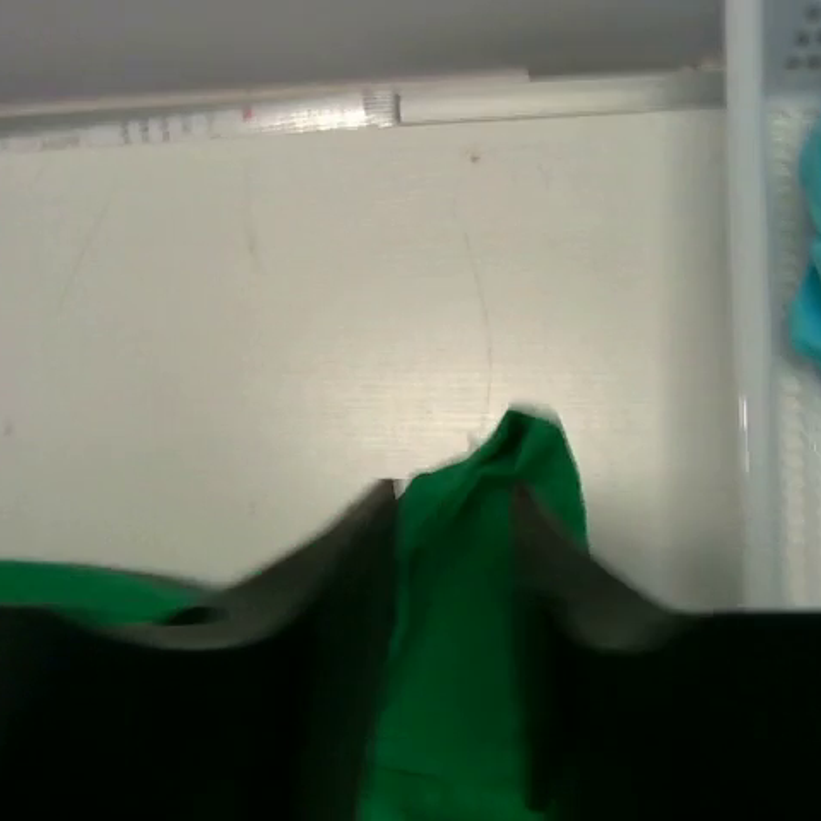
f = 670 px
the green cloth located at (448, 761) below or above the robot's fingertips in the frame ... Below.
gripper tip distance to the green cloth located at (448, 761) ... 188 millimeters.
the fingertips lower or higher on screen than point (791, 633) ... Higher.
